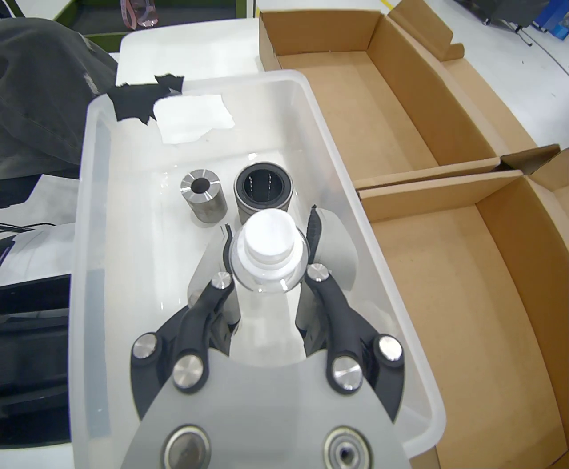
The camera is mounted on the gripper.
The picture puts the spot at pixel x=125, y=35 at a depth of 58.7 centimetres.
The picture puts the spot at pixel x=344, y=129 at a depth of 30.5 centimetres.
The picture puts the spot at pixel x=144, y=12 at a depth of 66.9 centimetres.
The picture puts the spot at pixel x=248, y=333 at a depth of 20.6 centimetres.
